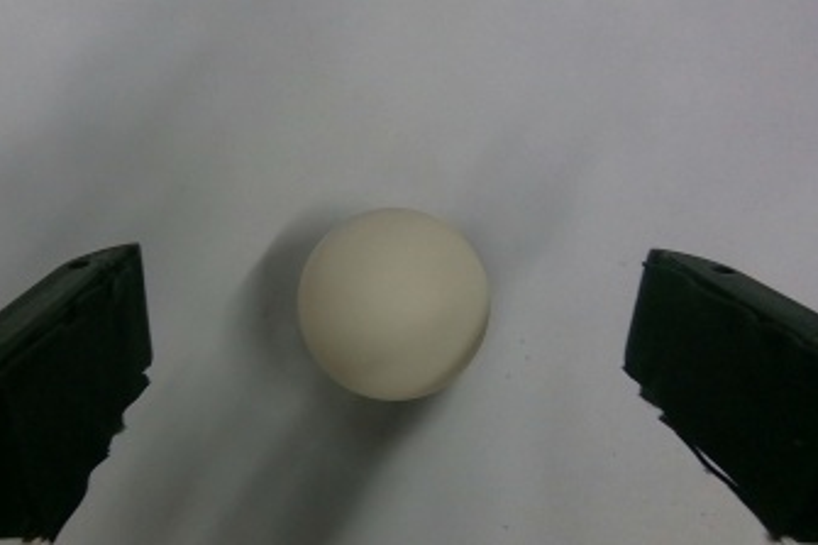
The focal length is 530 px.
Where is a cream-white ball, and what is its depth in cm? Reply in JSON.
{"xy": [394, 294], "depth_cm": 9.5}
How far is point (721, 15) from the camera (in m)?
0.14
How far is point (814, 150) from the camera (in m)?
0.14
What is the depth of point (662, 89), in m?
0.14
